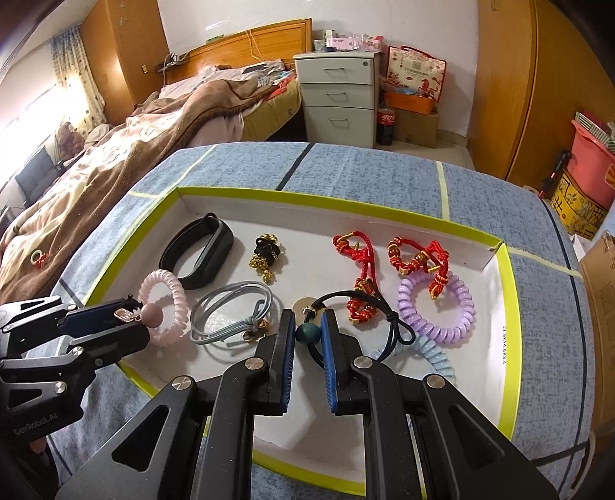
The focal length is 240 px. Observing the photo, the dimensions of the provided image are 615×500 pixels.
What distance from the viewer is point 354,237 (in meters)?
0.165

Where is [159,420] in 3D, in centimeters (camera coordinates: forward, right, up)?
(5.0, -4.6, -5.1)

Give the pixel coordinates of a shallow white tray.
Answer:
[511,346]

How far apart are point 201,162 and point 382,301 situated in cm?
29.4

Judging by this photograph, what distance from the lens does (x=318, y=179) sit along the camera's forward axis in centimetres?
22.1

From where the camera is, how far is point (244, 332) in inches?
5.31

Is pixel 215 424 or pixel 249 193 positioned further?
pixel 249 193

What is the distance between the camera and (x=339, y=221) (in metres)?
0.162

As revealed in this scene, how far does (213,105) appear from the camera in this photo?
63.6cm

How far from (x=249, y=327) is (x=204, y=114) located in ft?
2.423

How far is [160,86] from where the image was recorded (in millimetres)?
1429

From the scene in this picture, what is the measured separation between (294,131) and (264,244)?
1.331 m

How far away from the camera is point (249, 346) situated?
130mm

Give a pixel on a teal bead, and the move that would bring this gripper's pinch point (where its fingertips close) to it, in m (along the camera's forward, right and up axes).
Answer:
(308, 333), offset (-0.008, 0.000, -0.003)

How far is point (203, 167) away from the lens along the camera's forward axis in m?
0.278

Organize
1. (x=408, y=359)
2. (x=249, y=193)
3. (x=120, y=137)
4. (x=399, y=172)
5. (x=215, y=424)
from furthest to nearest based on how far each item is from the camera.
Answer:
1. (x=120, y=137)
2. (x=399, y=172)
3. (x=249, y=193)
4. (x=408, y=359)
5. (x=215, y=424)

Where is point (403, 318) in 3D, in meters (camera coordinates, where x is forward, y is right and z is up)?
(0.124, 0.056, -0.034)

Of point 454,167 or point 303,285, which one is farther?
point 454,167

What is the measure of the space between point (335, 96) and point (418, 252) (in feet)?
3.807
